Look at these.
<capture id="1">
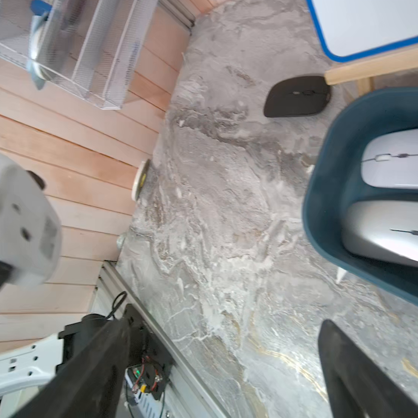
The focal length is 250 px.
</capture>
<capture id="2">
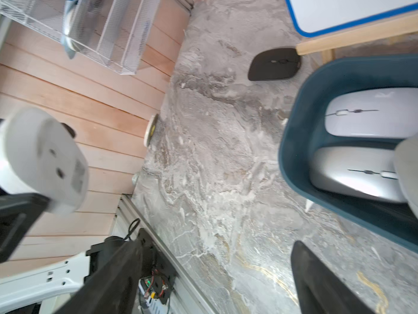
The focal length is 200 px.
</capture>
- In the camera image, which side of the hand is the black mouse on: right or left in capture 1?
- Right
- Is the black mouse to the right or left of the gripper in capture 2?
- Right
